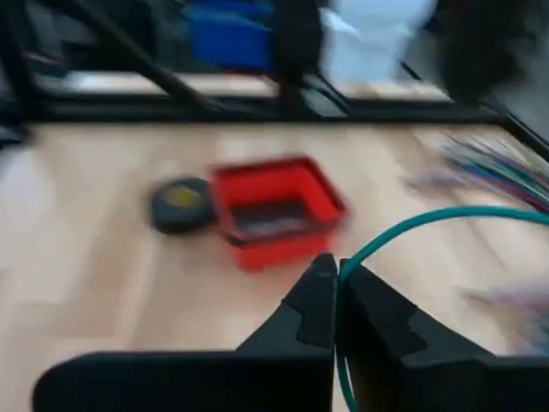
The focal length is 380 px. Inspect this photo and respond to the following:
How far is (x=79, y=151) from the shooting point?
50.1 centimetres

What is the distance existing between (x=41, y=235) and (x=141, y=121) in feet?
0.779

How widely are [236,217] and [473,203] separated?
0.935 ft

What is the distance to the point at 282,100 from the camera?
0.561 meters

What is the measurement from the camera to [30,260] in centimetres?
35.4

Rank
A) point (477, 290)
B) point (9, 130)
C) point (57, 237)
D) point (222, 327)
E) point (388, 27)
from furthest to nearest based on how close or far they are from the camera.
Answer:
point (388, 27), point (9, 130), point (57, 237), point (477, 290), point (222, 327)

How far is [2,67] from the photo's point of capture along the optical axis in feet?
1.616

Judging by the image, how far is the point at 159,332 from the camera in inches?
11.84

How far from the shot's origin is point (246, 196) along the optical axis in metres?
0.412

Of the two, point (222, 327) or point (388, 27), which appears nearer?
point (222, 327)

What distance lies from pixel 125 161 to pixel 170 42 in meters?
2.147

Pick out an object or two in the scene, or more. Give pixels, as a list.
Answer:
- slack curve [511, 215]
- teal wire [350, 266]

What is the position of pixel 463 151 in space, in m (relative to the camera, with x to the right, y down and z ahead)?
(0.275, -0.080, 0.527)

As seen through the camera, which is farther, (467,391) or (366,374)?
(366,374)

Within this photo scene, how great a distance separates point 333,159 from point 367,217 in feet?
0.400

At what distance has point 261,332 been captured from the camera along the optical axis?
0.064 meters

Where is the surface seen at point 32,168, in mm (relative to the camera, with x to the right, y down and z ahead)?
(-286, -44, 467)

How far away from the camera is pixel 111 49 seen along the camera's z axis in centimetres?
50.0
